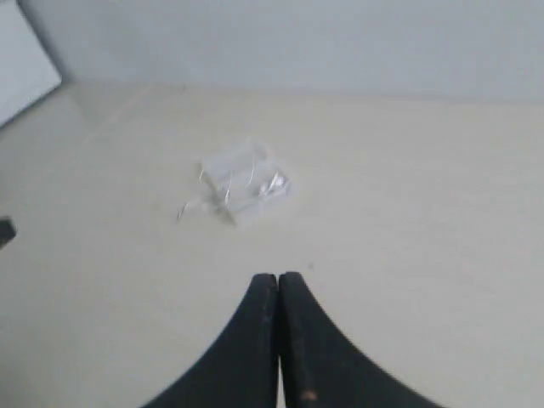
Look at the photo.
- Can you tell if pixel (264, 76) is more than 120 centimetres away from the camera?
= No.
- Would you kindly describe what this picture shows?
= A blurry view shows dark, pointed gripper fingers in front of a pale beige surface, with a small clear or whitish object lying on it and a pale grey wall behind.
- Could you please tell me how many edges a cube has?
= A cube has twelve edges.
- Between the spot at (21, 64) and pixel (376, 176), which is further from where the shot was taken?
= spot at (21, 64)
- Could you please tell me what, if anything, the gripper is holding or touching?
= The gripper doesn't appear to be holding or touching anything.
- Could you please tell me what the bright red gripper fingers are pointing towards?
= The gripper fingers are black, not red.
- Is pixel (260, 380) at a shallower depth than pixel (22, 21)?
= Yes.
